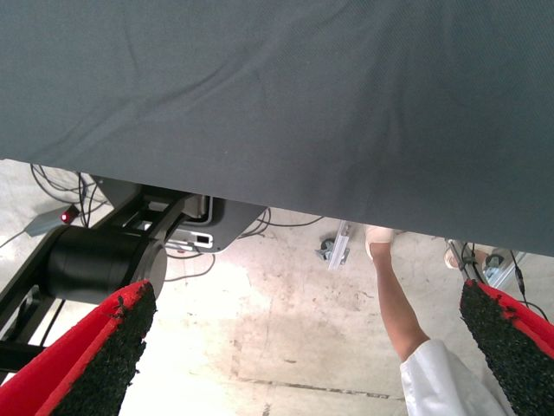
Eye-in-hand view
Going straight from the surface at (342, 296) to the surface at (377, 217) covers 55.7 inches.
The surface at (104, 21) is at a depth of 7.3 inches.
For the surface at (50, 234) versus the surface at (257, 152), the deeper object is the surface at (50, 234).
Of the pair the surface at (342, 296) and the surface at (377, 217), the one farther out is the surface at (342, 296).
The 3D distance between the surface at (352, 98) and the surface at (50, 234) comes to 20.6 inches.
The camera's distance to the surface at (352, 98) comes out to 8.1 inches.
